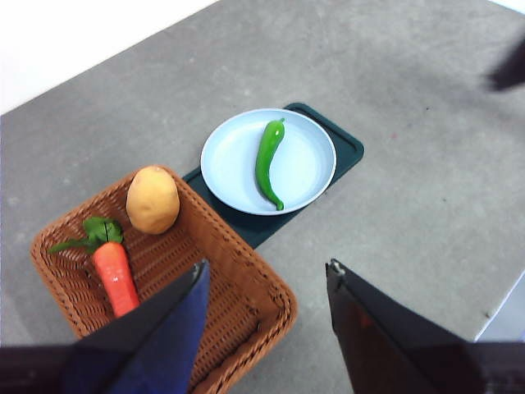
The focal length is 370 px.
The real width of the plate is roughly 0.20 m.
Between the plate and the wicker basket, the one more in the foreground is the wicker basket.
Of the glossy green pepper and the tan potato, the one sitting further away is the glossy green pepper.
The distance from the camera to the carrot at <102, 241> comes out to 0.47 m.
Straight-line distance, the carrot at <102, 241> to the glossy green pepper at <274, 131>: 0.29 m.
